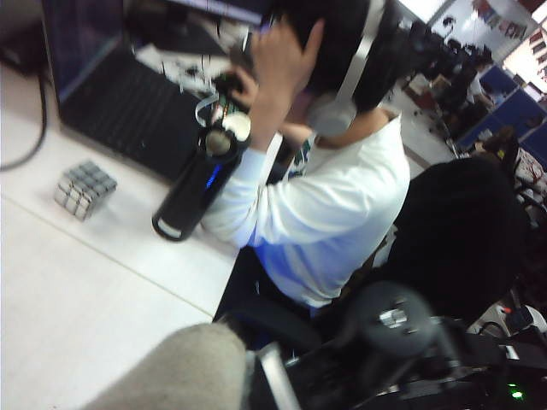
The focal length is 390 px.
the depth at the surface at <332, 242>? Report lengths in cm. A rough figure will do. 80 centimetres.
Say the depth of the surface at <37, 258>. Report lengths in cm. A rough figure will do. 53 centimetres.
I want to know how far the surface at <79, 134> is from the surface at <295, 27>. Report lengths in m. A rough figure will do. 0.44 metres.
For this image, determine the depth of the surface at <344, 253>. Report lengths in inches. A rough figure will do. 32 inches.
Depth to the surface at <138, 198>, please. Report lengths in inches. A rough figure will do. 28 inches.
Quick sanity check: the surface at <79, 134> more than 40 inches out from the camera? No.
